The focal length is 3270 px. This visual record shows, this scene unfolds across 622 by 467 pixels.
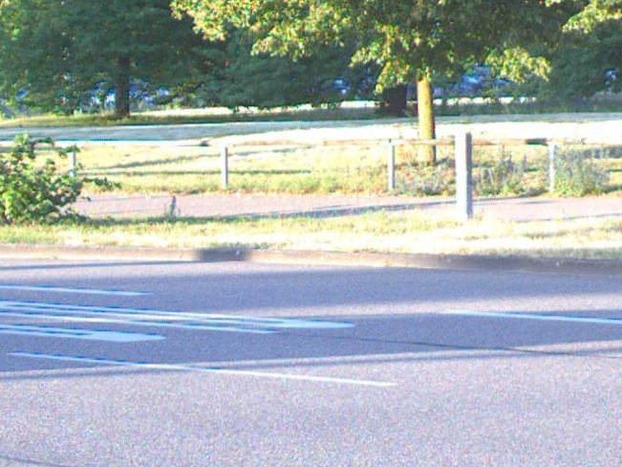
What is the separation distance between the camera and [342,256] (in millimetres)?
29124

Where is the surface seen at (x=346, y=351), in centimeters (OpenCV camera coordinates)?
(20, 67, 1884)

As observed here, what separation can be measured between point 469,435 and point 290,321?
286 inches

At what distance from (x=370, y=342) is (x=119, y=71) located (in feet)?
199

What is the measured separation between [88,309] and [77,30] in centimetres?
5764

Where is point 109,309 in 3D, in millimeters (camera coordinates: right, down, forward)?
(-1389, 521, 22576)

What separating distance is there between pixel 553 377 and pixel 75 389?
257 cm

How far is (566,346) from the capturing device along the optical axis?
19.4 metres

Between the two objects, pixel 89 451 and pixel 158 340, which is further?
pixel 158 340

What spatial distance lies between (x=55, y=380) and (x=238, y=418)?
2.10 metres

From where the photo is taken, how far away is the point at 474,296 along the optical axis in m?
23.8

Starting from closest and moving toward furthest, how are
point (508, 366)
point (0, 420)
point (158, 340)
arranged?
1. point (0, 420)
2. point (508, 366)
3. point (158, 340)

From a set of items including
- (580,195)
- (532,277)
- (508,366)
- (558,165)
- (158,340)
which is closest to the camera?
(508,366)

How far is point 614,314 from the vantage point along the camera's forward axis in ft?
72.3

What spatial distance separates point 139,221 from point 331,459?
71.2 ft

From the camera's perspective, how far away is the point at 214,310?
22.5 meters

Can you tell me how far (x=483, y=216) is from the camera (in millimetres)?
33509

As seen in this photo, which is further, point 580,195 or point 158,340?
point 580,195

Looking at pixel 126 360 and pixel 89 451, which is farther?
pixel 126 360

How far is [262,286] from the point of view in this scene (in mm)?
25081

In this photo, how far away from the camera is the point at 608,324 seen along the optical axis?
69.4ft

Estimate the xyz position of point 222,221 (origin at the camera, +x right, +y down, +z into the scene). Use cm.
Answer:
(-94, -12, 3468)

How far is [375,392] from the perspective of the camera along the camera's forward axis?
16.2 m
